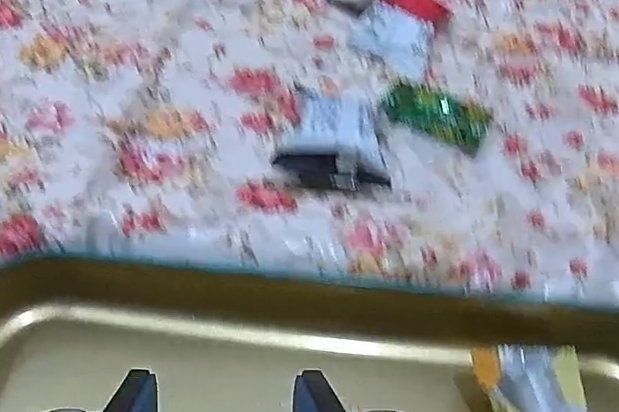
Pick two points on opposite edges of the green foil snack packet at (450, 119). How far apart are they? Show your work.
Physical size ≈ 5.5 cm
Opposite edges: (388, 93), (485, 134)
Size in the image = √((485 - 388)² + (134 - 93)²) = 105 px
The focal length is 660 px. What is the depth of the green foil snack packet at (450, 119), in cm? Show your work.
Distance = focal length · physical size / size in the image = 660 · 5.5 / 105 = 34.6 cm
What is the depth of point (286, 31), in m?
0.388
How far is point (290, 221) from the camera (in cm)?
27.0
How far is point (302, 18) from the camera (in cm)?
39.8
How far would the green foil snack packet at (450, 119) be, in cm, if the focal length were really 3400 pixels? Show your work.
Distance = focal length · physical size / size in the image = 3400 · 5.5 / 105 = 178.1 cm
